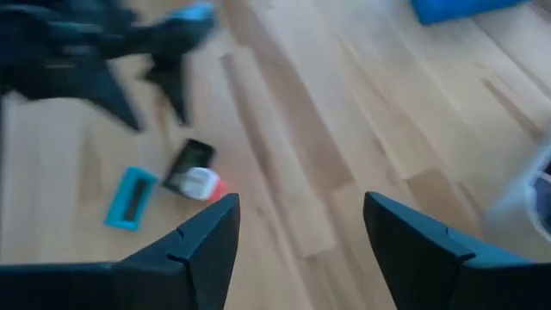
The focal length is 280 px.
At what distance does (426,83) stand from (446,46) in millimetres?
61

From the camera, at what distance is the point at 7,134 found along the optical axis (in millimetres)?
382

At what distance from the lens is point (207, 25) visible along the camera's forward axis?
0.206 m

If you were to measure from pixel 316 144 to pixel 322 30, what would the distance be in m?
0.167

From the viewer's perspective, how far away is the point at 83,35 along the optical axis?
18.0 centimetres

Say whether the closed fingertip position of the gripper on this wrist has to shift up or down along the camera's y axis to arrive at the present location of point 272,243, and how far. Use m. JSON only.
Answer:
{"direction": "down", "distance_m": 0.069}

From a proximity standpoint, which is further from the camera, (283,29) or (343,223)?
(283,29)

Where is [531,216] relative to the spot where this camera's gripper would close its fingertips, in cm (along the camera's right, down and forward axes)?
(15.5, 2.2, 7.4)

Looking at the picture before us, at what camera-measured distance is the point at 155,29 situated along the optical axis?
194 mm

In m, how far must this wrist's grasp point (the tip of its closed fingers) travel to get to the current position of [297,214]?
0.181

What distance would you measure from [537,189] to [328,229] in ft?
0.589

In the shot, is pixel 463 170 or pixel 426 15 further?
pixel 426 15

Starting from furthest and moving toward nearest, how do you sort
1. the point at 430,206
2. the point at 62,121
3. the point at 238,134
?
the point at 62,121 → the point at 238,134 → the point at 430,206

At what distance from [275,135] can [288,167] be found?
4.2 centimetres

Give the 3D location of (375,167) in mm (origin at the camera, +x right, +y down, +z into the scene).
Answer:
(99, 13, 292)

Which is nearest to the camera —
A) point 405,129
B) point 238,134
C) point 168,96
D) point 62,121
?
point 168,96

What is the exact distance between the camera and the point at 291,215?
11.25 inches

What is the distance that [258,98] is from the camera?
13.63 inches

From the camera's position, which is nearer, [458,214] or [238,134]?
[458,214]

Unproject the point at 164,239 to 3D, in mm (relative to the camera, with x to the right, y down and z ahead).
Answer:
(-29, 21, 68)

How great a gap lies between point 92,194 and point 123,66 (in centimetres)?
18.8

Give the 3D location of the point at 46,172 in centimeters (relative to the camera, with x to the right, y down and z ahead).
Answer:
(-29.8, 2.2, 34.9)

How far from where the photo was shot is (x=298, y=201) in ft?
0.953

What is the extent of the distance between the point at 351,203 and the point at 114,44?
248mm

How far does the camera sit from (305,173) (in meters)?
0.301

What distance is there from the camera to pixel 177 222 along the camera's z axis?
300mm

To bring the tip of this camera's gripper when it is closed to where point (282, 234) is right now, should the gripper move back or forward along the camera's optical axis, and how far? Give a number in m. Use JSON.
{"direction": "forward", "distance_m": 0.171}
